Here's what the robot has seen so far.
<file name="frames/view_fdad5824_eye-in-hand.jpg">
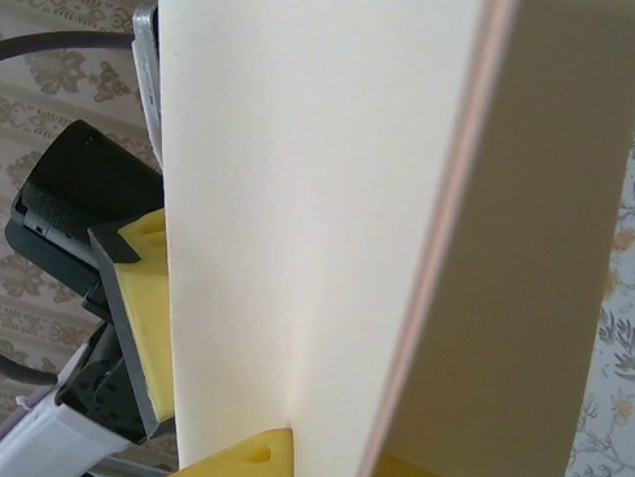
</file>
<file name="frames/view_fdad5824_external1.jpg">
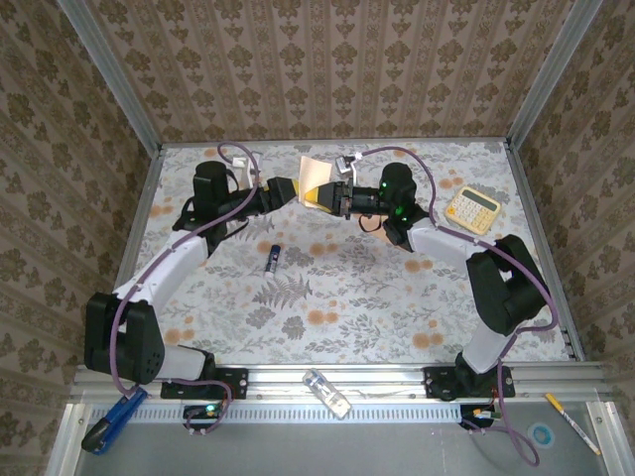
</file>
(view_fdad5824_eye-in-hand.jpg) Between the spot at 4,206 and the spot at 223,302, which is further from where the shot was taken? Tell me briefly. The spot at 4,206, I'd say.
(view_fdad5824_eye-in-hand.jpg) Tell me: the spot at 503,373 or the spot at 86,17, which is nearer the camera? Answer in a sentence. The spot at 503,373 is closer.
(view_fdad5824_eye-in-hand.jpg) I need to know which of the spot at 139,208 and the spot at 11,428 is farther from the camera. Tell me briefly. The spot at 11,428.
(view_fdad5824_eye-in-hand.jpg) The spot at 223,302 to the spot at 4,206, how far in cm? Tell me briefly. Somewhere around 66.1 cm.
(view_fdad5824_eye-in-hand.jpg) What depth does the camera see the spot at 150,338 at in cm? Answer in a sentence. I'd say 10.2 cm.
